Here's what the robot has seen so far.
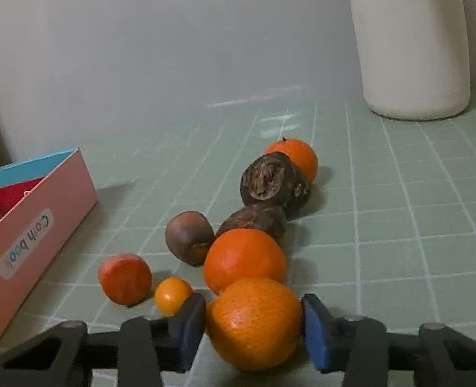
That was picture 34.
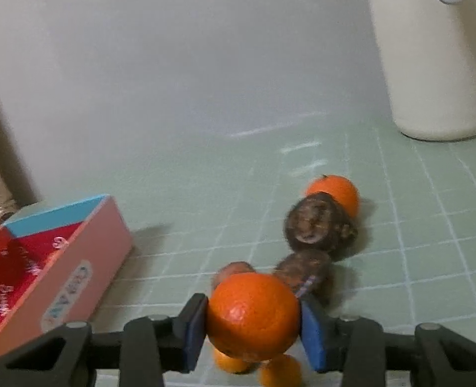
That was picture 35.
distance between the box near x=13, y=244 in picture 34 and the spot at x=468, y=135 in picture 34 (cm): 38.5
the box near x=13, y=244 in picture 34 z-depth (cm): 22.2
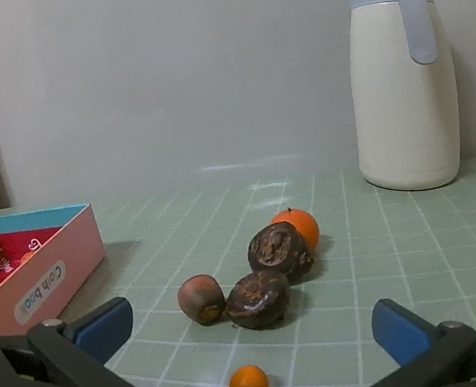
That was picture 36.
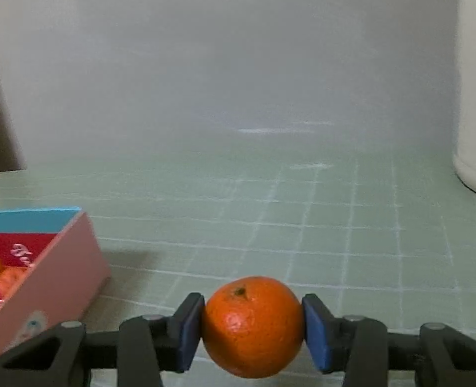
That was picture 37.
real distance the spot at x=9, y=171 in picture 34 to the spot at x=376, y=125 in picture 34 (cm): 39.2
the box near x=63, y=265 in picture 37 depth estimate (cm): 20.7
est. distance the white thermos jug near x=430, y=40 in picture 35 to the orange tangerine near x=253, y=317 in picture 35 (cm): 30.6
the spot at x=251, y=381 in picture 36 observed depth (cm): 15.6
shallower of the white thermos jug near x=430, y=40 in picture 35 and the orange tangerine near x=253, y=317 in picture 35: orange tangerine
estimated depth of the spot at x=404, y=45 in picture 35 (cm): 31.0
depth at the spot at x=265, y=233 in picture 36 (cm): 26.3
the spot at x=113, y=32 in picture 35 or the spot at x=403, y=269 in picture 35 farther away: spot at x=113, y=32 in picture 35
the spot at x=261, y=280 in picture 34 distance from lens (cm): 13.2
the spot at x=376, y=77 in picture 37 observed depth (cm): 36.0
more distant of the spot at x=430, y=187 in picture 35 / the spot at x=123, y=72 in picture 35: spot at x=123, y=72 in picture 35
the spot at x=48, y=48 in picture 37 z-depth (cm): 48.9
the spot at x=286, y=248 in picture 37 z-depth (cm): 25.7
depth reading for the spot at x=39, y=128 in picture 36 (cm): 63.3
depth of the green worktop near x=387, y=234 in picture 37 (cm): 25.0
